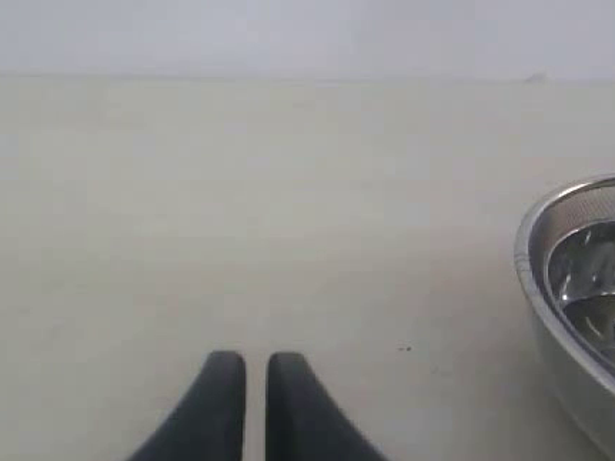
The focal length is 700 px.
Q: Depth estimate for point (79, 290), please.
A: About 40.4 centimeters
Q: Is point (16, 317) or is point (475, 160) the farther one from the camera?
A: Point (475, 160)
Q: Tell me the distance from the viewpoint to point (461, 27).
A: About 68.2 centimeters
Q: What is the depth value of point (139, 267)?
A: About 42.6 centimeters
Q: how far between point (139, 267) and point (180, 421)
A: About 34.8 centimeters
